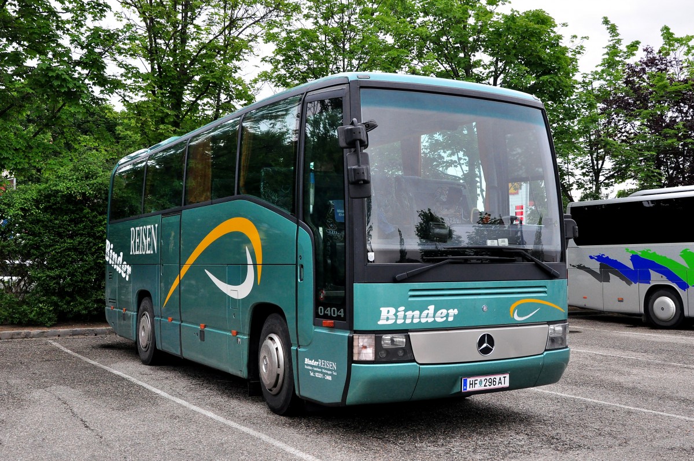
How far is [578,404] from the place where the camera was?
303 inches

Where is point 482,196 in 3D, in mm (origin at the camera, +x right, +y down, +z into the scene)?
(1245, -313, 6512)

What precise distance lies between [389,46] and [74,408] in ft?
52.4

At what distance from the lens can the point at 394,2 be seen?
72.3 ft

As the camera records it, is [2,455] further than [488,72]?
No

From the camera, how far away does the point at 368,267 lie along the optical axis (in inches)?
231

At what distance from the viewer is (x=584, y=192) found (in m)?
23.9

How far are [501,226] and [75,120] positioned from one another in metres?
12.4

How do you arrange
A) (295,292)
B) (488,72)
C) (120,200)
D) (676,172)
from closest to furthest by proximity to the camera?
(295,292), (120,200), (488,72), (676,172)

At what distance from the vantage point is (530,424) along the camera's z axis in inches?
267

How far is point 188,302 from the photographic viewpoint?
9570 millimetres

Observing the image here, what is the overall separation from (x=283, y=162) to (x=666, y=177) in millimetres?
21670

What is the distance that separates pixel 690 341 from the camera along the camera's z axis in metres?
14.4

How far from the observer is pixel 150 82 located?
60.6ft

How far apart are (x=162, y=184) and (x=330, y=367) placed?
5.95 meters

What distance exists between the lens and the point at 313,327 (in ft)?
20.9

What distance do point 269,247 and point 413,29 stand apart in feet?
51.0

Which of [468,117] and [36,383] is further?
[36,383]

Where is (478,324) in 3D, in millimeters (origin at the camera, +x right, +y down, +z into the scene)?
(1159, 825, 6250)

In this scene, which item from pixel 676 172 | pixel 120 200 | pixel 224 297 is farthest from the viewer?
pixel 676 172

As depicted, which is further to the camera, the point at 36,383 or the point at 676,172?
the point at 676,172

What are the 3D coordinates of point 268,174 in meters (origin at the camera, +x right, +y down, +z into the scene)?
(-0.82, -0.59, 7.40)

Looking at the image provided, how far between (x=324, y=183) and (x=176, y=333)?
457cm
